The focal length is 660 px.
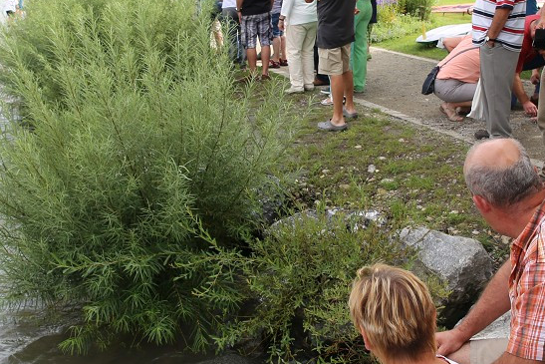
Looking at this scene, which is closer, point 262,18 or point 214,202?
point 214,202

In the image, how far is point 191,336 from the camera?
4607 millimetres

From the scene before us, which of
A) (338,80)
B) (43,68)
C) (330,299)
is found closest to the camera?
(330,299)

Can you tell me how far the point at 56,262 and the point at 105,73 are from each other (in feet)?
5.05

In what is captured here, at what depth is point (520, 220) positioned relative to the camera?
2.25 m

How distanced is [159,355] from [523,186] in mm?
3119

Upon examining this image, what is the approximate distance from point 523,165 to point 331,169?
3932 millimetres

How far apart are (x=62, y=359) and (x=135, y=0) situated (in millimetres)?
5658

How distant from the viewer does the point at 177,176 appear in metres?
4.06

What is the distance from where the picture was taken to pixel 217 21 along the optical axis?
9.74 meters

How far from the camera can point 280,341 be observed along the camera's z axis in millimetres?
4290

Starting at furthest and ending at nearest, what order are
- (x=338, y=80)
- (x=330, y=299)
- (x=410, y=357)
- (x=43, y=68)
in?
(x=43, y=68) → (x=338, y=80) → (x=330, y=299) → (x=410, y=357)

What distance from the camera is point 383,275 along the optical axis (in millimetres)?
2129

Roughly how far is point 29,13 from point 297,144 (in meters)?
6.34

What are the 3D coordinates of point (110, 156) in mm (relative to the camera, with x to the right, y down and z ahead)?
(-1018, -166, 4169)

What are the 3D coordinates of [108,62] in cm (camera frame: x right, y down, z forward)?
(-167, -122, 670)

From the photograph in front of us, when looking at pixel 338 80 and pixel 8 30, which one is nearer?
pixel 338 80

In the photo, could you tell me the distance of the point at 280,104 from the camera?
510cm

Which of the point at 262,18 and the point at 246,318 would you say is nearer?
the point at 246,318

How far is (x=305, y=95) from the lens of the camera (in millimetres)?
8966

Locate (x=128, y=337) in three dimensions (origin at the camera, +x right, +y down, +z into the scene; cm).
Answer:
(-102, 109, 478)

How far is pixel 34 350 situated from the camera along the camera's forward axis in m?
4.89

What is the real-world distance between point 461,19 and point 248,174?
1350cm
